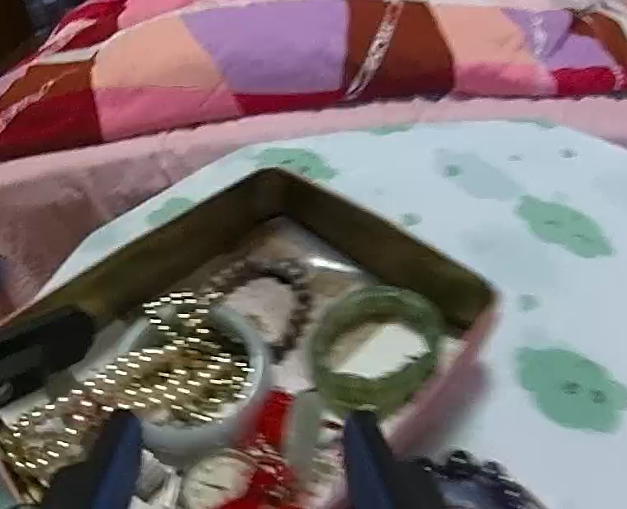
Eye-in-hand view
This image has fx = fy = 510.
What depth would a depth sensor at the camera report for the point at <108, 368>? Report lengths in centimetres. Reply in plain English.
I'd estimate 19.8 cm.
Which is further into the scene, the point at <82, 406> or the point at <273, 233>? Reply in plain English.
The point at <273, 233> is the farther one.
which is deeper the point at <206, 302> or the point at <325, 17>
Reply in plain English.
The point at <325, 17> lies farther out.
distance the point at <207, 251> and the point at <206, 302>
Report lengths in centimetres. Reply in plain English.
5.5 cm
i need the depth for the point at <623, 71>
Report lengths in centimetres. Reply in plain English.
80.6 cm or so.
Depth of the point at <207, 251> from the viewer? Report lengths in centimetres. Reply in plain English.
The point at <207, 251> sits about 27.6 cm away.
